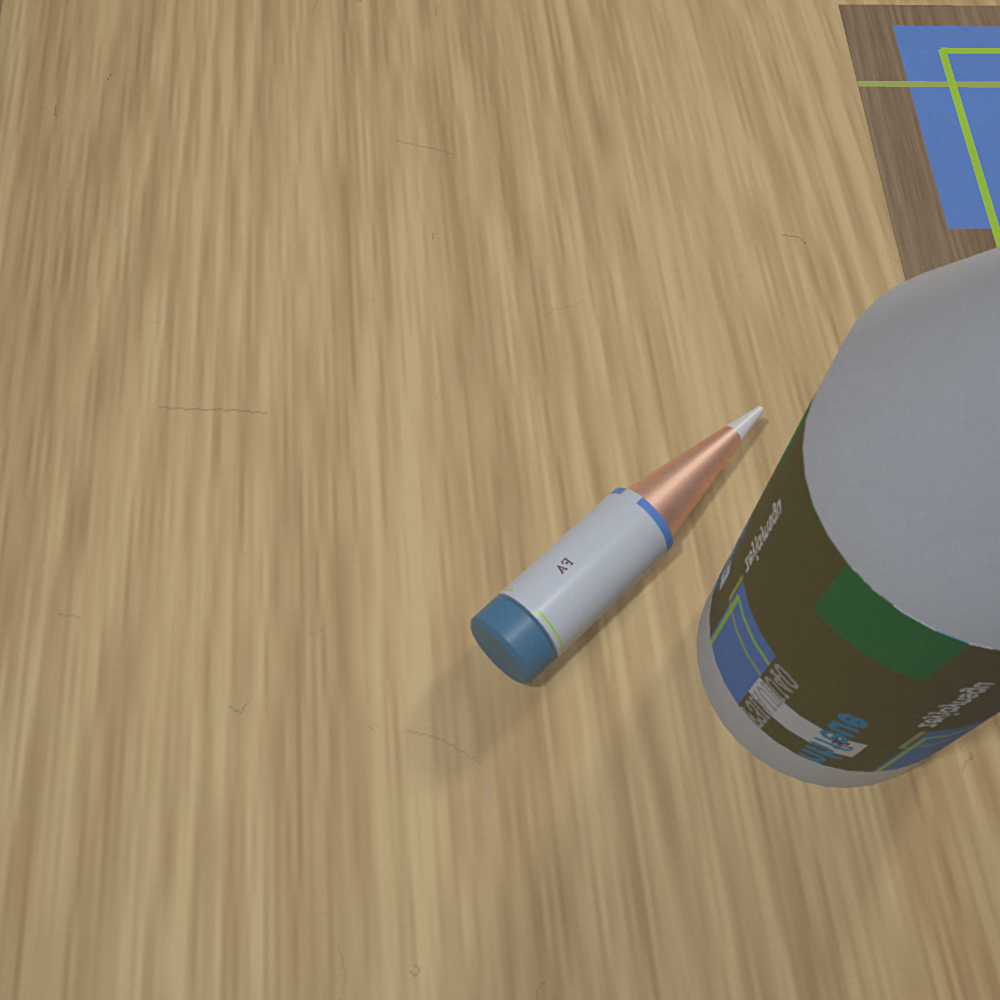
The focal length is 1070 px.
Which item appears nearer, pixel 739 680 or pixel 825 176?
pixel 739 680

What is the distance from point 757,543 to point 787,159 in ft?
0.542

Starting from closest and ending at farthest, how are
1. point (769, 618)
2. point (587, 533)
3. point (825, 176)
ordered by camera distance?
point (769, 618) → point (587, 533) → point (825, 176)

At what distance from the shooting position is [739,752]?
0.232 metres

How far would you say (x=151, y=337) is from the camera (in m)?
0.277

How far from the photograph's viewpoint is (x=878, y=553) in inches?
5.88

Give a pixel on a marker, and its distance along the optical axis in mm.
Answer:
(599, 559), 231 mm

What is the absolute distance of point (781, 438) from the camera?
10.56 inches

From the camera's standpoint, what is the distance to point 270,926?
21.3cm

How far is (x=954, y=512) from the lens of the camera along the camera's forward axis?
0.138 metres

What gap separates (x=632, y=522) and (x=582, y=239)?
0.321ft

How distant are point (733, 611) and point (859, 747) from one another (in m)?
0.034

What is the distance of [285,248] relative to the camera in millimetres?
292

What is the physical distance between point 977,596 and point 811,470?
0.101 feet

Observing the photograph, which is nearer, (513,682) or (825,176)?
(513,682)

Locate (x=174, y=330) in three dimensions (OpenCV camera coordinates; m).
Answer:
(-0.084, -0.044, 0.278)

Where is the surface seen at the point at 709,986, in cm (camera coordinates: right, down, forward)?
(4.1, 9.5, 21.0)

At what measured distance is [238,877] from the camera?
0.713 feet
